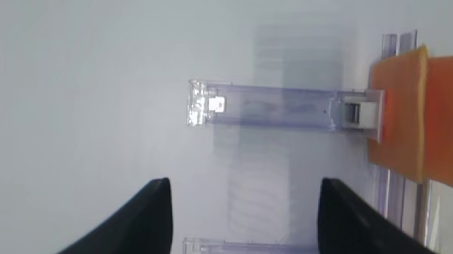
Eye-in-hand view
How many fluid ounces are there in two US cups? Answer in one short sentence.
Two US cups hold 16 US fluid ounces.
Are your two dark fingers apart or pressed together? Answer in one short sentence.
My two dark fingers are apart.
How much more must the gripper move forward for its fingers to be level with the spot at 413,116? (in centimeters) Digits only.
11.1
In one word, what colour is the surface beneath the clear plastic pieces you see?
White
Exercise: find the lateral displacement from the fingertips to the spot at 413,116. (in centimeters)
right by 10.6
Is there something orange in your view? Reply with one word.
Yes
